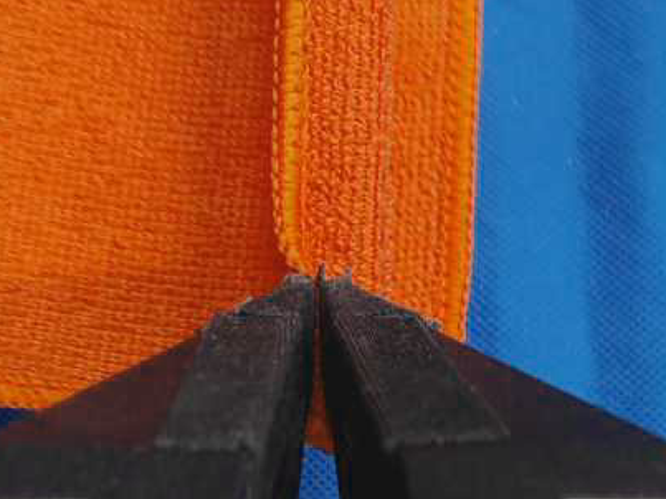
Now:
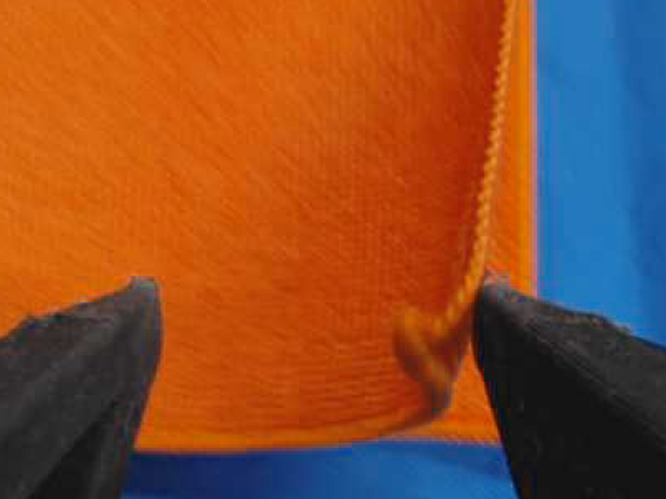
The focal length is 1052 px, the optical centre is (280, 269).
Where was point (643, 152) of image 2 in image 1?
[593, 79]
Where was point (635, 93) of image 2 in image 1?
[586, 15]
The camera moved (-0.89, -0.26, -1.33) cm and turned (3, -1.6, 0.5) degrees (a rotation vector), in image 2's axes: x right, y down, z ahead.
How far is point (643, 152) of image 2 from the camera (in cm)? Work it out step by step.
Same point in image 1: (593, 79)
Lens distortion: small
Corrected for the turn = (593, 79) rotated by (-3, 1.6, -0.5) degrees = (621, 131)
Shift in x = 621 - 643 = -22 px
Pixels from centre = 621 - 280 = 341 px
Depth = (focal length · move right - pixels from centre · move ahead) / shift = (1052 · (-0.89) - 341 · (-1.33)) / (-22) = (-936.28 - (-453.53)) / (-22) = -482.75 / (-22) = 21.9 cm
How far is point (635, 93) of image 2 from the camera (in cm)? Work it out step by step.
Same point in image 1: (586, 15)
Lens distortion: small
Corrected for the turn = (586, 15) rotated by (-3, 1.6, -0.5) degrees = (612, 68)
Shift in y = 68 - 93 = -25 px
Pixels from centre = 68 - 269 = -201 px
Depth = (focal length · move down - pixels from centre · move ahead) / shift = (1052 · (-0.26) - (-201) · (-1.33)) / (-25) = (-273.52 - 267.33) / (-25) = -540.85 / (-25) = 21.6 cm
